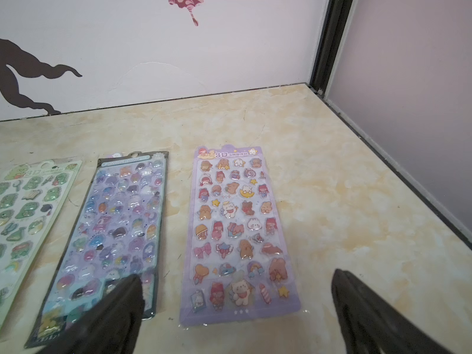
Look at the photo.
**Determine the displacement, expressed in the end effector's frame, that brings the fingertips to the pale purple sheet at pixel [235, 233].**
left 0.6 cm, down 5.4 cm, forward 9.2 cm

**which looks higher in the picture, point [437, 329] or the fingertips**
the fingertips

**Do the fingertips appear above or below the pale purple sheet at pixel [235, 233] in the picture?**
below

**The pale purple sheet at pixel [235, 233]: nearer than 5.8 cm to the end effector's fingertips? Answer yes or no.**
no

